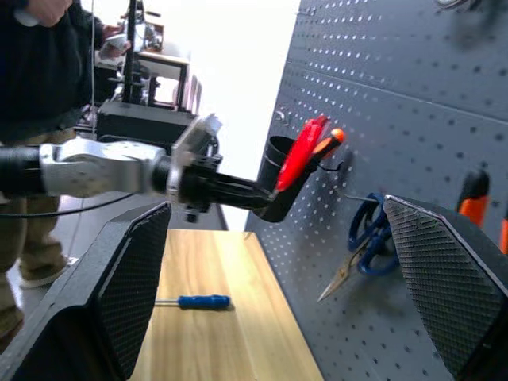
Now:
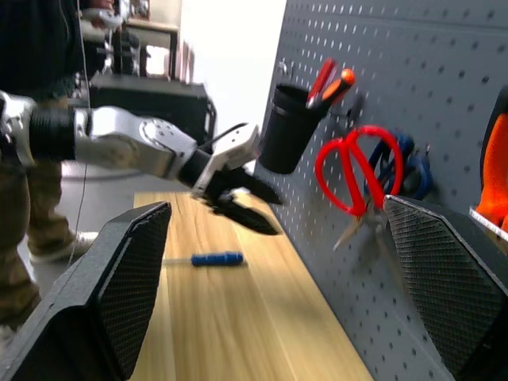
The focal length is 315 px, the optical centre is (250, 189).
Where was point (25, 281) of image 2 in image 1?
[10, 307]
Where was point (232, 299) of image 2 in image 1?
[216, 345]
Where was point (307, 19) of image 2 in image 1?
[305, 74]
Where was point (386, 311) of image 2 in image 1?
[368, 371]
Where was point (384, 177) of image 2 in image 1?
[367, 236]
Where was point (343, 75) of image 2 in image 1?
[333, 133]
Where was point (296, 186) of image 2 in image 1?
[287, 231]
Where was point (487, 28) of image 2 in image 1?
[461, 109]
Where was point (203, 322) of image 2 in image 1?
[184, 369]
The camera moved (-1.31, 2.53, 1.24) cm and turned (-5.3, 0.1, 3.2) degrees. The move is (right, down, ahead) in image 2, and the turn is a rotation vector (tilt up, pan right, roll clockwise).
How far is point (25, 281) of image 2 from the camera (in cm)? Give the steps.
Match in image 1: (10, 307)
Lens distortion: small
With the camera's turn undone = (10, 307) rotated by (5.3, -0.1, -3.2) degrees = (23, 288)
Parallax in y = 288 − 281 = 7 px, too small to triangulate
Depth ≈ 100.1 cm
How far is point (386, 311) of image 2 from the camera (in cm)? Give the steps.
Match in image 1: (368, 371)
Lens distortion: small
With the camera's turn undone = (368, 371) rotated by (5.3, -0.1, -3.2) degrees = (371, 328)
Parallax in y = 328 − 311 = 17 px
Pixels from centre = 328 − 189 = 139 px
Depth = (focal length × move down − pixels from centre × move ahead) / parallax = (315 × 2.53 − 139 × 1.24) / 17 = (796.95 − 172.36) / 17 = 624.59 / 17 = 36.7 cm
